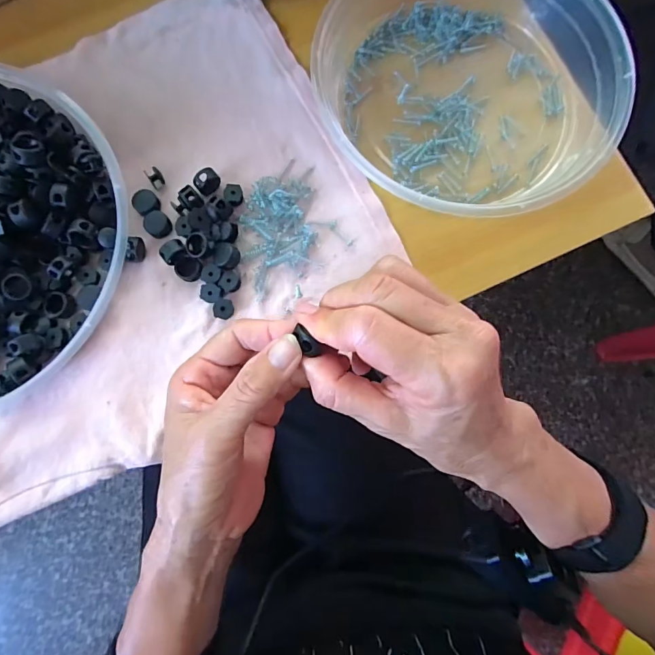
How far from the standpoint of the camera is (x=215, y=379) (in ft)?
0.710

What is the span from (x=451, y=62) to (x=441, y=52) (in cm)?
1.2

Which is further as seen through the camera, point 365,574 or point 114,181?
point 365,574

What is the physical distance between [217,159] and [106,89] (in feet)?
0.326

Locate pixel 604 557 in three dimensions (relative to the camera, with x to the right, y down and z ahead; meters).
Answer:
(0.149, 0.124, 0.233)

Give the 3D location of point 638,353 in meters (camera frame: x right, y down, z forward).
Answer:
(0.569, 0.045, 0.785)

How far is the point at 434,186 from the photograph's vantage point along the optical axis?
0.957 ft

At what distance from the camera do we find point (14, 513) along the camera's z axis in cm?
24.9

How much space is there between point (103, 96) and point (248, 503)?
0.978 ft

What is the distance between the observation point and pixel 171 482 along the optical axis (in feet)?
0.662

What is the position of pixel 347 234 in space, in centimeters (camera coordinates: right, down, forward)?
(1.3, -6.5, 28.4)

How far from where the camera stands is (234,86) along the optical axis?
298 millimetres

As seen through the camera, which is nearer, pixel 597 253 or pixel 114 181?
pixel 114 181

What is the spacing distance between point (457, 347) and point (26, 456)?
27.0cm

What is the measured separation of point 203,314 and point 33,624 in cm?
81.8

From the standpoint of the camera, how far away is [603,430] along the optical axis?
32.32 inches

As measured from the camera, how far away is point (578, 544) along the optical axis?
0.234m

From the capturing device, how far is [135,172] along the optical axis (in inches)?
10.85

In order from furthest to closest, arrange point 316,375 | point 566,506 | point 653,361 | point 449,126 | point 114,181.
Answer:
1. point 653,361
2. point 449,126
3. point 114,181
4. point 566,506
5. point 316,375

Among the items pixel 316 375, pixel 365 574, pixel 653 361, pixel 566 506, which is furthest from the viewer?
pixel 653 361

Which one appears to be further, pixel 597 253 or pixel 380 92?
pixel 597 253

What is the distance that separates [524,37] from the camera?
313 millimetres

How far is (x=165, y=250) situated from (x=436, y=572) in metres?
0.313
